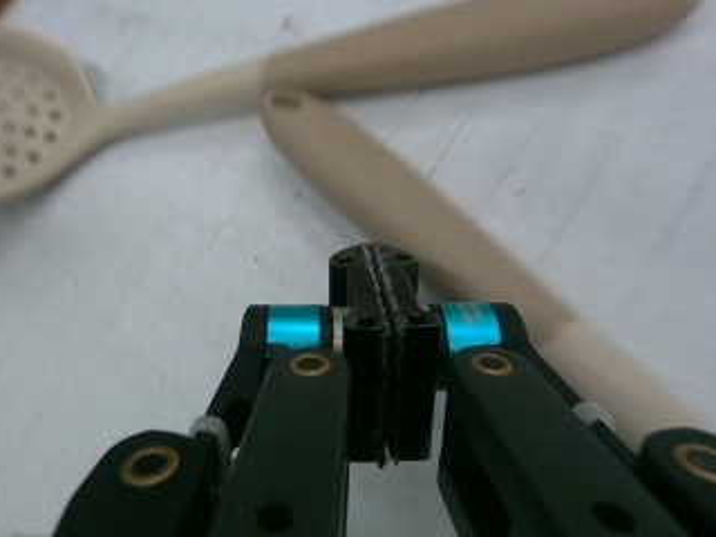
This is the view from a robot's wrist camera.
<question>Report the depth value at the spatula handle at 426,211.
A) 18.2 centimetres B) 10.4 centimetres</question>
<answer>B) 10.4 centimetres</answer>
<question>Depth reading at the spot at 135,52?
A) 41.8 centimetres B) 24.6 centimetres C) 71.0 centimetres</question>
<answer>B) 24.6 centimetres</answer>
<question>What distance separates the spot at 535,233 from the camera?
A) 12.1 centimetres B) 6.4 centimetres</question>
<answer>A) 12.1 centimetres</answer>
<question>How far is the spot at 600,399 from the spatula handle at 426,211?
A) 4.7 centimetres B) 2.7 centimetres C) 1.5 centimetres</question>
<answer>A) 4.7 centimetres</answer>
